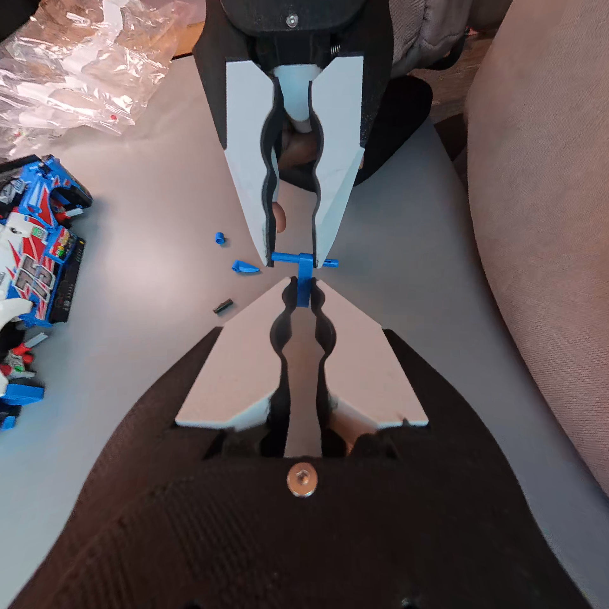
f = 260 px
Input: I'm trying to tell which is farther from the camera, the desk seen at column 412, row 296 or the spot at pixel column 299, row 69.
Output: The desk seen at column 412, row 296
Input: I'm trying to tell which is farther from the camera, the blue axle seen at column 286, row 257 or the spot at pixel column 149, row 45.
Output: The spot at pixel column 149, row 45
Input: I'm trying to tell which is farther from the camera, the spot at pixel column 36, row 117 or the spot at pixel column 244, row 79.
Output: The spot at pixel column 36, row 117
Input: the camera and the spot at pixel column 536, row 2 less than 8 centimetres apart? True or false?
Output: False
Input: From this vantage point, how far off is the spot at pixel column 554, row 530 (centimeters)?
Output: 11.6 centimetres
Input: Give the 3D distance separating the spot at pixel column 299, row 69 and the spot at pixel column 536, row 2. (in centimeters)
Output: 12.3 centimetres
Input: Is the spot at pixel column 583, row 512 in excess of 20 centimetres from the lens? True or false?
Output: False
